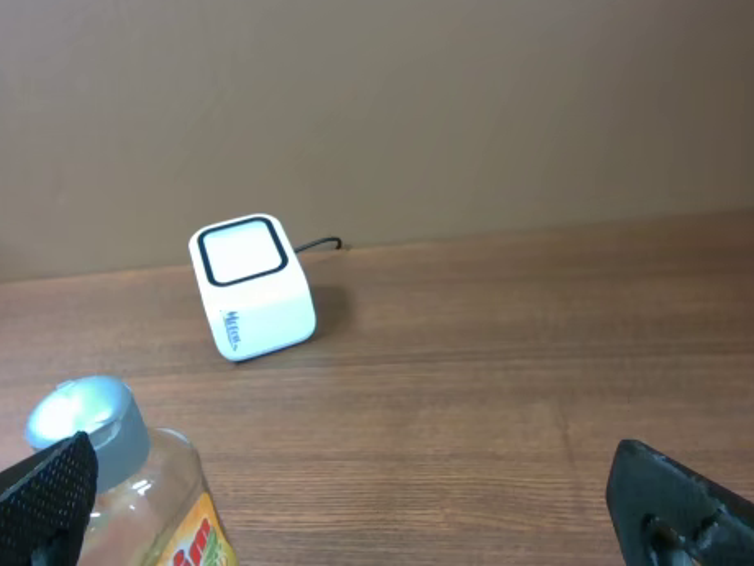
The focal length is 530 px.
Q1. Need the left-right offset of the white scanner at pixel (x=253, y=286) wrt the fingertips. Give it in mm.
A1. left 86 millimeters

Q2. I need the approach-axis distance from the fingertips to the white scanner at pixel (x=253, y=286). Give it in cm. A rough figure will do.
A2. 33 centimeters

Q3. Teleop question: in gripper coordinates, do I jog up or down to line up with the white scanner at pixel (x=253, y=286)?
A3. down

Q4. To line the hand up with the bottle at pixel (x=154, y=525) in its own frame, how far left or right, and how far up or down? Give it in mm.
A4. left 63 millimeters, then down 74 millimeters

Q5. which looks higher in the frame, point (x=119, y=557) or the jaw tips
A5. the jaw tips

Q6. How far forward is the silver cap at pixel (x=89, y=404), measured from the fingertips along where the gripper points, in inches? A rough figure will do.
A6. 2 inches

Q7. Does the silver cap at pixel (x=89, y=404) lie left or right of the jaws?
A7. left

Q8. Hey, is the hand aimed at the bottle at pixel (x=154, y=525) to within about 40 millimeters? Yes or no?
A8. no

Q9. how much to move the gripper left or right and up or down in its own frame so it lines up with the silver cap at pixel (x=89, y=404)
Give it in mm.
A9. left 80 millimeters, then down 33 millimeters

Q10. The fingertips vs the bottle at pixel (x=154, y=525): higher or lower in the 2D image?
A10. higher

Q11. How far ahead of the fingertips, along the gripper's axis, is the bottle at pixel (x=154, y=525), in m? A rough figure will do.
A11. 0.05 meters

